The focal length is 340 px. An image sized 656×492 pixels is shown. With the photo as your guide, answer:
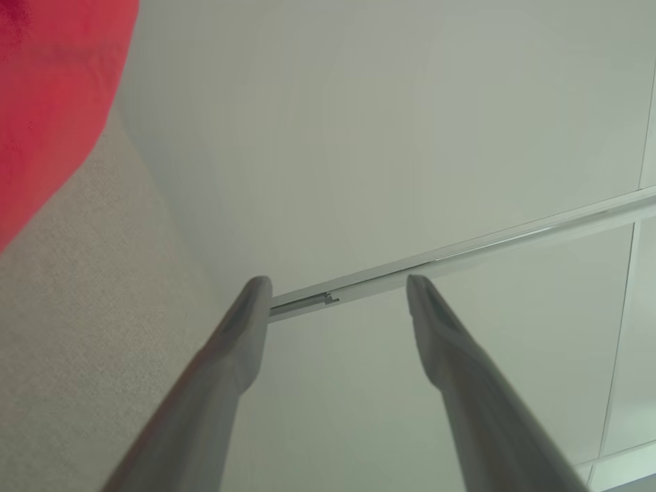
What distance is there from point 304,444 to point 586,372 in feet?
2.785

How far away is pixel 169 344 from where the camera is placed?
0.296 m

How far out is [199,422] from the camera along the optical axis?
0.206 ft

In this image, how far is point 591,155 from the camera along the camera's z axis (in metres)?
0.696

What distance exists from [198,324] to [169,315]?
54 millimetres

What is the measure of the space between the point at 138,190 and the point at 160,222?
38 mm

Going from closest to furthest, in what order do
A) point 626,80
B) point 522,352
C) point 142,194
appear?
point 142,194, point 626,80, point 522,352

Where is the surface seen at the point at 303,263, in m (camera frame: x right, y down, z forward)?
(-0.052, 0.037, 0.745)

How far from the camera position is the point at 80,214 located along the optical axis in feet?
0.804

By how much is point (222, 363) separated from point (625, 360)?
1254 millimetres

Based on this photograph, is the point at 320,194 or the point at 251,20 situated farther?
the point at 320,194

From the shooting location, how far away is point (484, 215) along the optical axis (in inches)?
28.81

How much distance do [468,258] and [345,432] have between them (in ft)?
2.087

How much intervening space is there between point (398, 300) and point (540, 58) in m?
0.570

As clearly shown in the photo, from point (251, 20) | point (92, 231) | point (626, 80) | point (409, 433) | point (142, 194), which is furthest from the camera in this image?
point (409, 433)

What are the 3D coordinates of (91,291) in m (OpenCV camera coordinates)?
(-0.157, 0.030, 0.229)

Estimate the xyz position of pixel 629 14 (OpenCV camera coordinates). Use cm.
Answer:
(56.0, -43.4, 59.0)

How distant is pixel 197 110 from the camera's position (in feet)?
1.969

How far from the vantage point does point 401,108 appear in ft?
2.075

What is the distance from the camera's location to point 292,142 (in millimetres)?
639

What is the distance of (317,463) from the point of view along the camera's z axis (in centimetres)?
102.8

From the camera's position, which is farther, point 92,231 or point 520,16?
point 520,16

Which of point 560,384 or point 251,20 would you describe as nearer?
point 251,20
